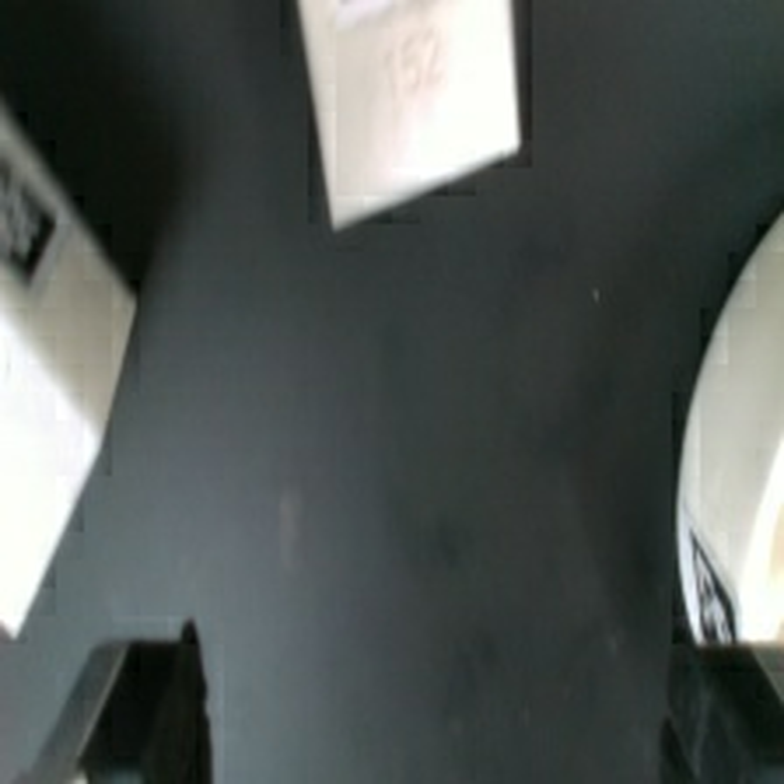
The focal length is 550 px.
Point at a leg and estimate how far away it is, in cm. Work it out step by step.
Pixel: (414, 99)
Opposite edges: (318, 115), (520, 98)
Apparent span = sqrt((520 - 318)^2 + (115 - 98)^2) = 203 px
Physical span ≈ 3.7 cm
Distance = focal length * physical span / apparent span = 550 * 3.7 / 203 = 10.0 cm
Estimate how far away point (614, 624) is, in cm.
16.0
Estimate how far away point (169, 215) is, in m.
0.137
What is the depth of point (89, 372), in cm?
11.6
